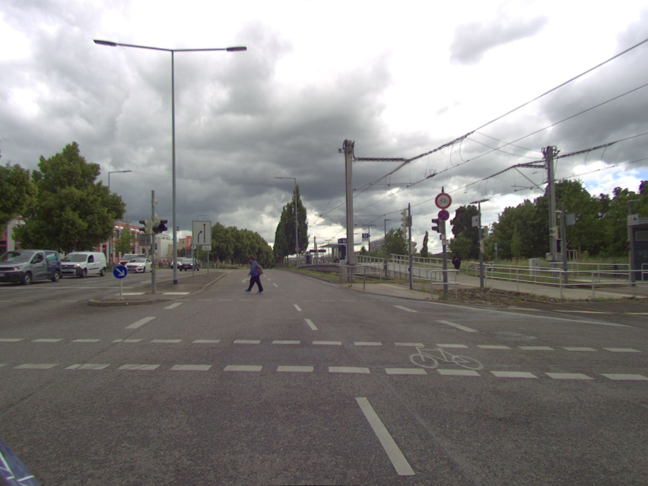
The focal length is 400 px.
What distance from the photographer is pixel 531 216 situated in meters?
51.4

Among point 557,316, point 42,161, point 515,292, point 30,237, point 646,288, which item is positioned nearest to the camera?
point 557,316

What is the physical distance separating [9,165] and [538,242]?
5352 centimetres

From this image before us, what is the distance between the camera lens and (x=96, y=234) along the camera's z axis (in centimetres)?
3786

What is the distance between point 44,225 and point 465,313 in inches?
1525

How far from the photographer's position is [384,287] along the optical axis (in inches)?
800

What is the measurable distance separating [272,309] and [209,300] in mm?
3114

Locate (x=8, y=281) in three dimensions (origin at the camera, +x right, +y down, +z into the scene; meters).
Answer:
(-15.29, 1.81, 19.17)

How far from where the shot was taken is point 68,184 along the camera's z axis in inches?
1506

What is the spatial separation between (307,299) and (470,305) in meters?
5.32

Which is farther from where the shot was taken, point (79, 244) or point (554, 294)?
point (79, 244)

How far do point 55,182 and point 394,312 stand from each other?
3861 cm

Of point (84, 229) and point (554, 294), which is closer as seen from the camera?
point (554, 294)

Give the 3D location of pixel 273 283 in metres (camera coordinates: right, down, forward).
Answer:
(-2.93, 2.31, 23.48)

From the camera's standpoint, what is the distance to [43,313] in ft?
33.6

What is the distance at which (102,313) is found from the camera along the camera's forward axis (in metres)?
10.1

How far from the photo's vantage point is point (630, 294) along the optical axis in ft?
51.9

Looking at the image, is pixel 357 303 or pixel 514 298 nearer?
pixel 357 303

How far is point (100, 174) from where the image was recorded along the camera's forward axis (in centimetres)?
4033

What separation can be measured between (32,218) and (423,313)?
41602 mm

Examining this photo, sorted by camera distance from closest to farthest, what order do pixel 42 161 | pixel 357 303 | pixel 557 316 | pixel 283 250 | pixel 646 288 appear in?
1. pixel 557 316
2. pixel 357 303
3. pixel 646 288
4. pixel 42 161
5. pixel 283 250

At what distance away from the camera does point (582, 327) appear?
8825 millimetres

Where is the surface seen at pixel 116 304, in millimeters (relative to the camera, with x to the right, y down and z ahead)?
(-6024, 1740, 11601)
